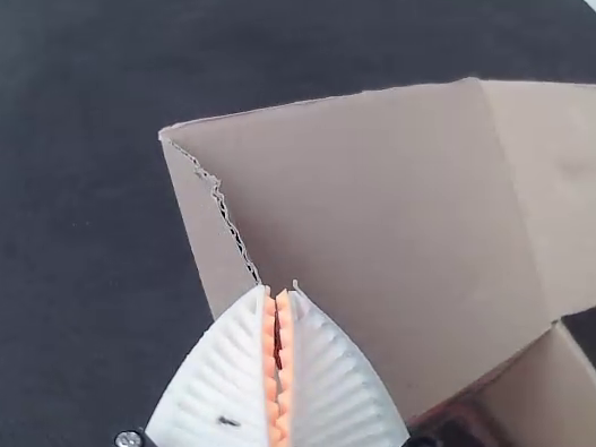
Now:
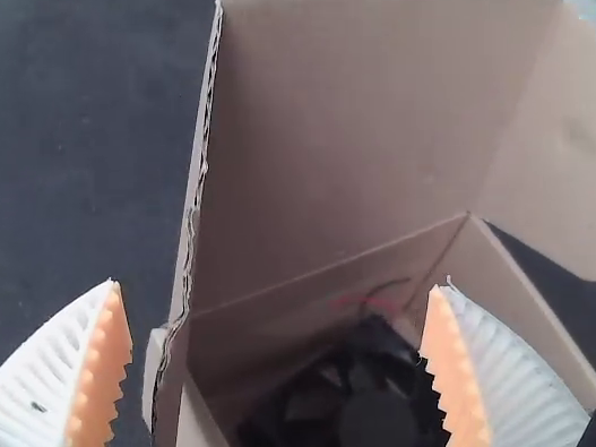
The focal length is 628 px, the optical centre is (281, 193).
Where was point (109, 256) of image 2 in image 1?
[134, 347]
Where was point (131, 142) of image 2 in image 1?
[153, 212]
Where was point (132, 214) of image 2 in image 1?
[157, 298]
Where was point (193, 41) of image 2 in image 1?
[217, 83]
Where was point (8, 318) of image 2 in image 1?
[35, 419]
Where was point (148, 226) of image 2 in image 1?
[174, 311]
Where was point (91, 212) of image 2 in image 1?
[113, 298]
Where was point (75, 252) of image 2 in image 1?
[99, 345]
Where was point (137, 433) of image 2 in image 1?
out of view
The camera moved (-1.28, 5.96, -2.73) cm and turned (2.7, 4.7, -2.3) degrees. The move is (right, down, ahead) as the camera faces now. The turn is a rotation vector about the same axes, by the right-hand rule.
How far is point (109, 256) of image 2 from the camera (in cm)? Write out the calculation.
Match in image 1: (134, 347)
Lens distortion: too large to triangulate
Depth by eye ≈ 33.9 cm
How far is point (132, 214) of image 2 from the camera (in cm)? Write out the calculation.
Match in image 1: (157, 298)
Lens distortion: small
With the camera's turn undone = (157, 298) rotated by (-2.7, -4.7, 2.3) degrees = (96, 325)
Parallax in y = 325 - 214 = 111 px
Pixels from centre = 325 - 193 = 132 px
Depth = (focal length × move down - pixels from centre × move ahead) / parallax = (628 × 5.96 - 132 × (-2.73)) / 111 = (3742.88 - (-360.36)) / 111 = 4103.24 / 111 = 37.0 cm
